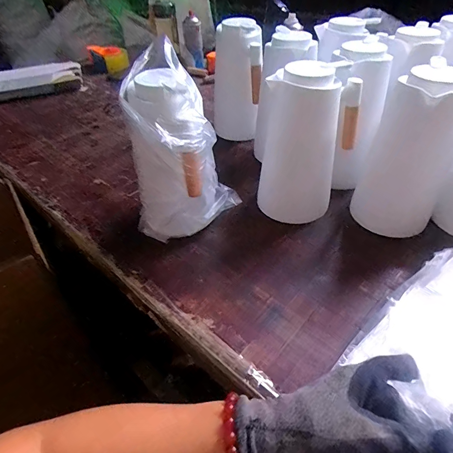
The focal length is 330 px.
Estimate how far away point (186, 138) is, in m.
0.454
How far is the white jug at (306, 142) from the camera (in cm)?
56.9
